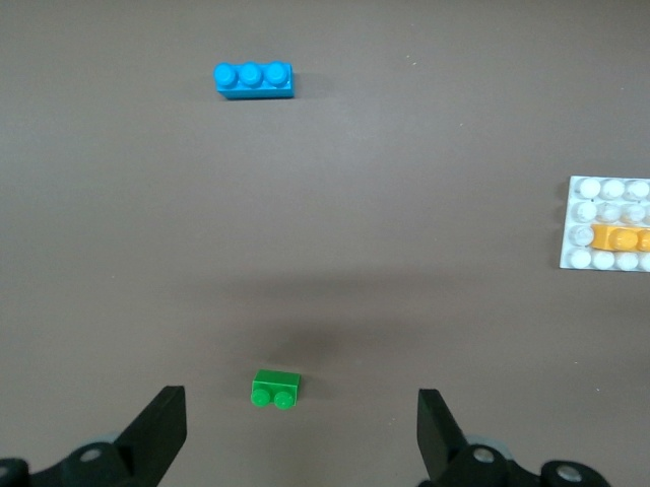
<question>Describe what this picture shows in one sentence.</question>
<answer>A robot gripper's two black fingers reach over a plain grey-brown surface holding a blue toy brick, a green toy brick, and a white studded plate with an orange-yellow brick on it.</answer>
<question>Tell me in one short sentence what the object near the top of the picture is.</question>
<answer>It is a blue toy building brick.</answer>
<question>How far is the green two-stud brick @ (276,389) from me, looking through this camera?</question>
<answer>0.540 m</answer>
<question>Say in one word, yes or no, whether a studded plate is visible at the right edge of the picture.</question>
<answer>Yes</answer>
